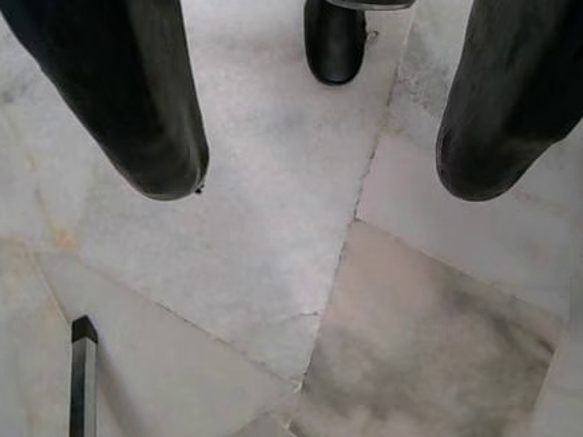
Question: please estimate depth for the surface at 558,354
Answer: 672 millimeters

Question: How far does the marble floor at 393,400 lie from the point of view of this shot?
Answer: 682 millimeters

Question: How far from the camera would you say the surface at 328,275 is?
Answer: 661 millimeters

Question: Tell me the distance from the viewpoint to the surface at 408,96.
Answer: 627 millimeters

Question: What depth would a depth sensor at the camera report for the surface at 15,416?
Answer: 695 millimeters

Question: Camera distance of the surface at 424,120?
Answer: 631 millimeters

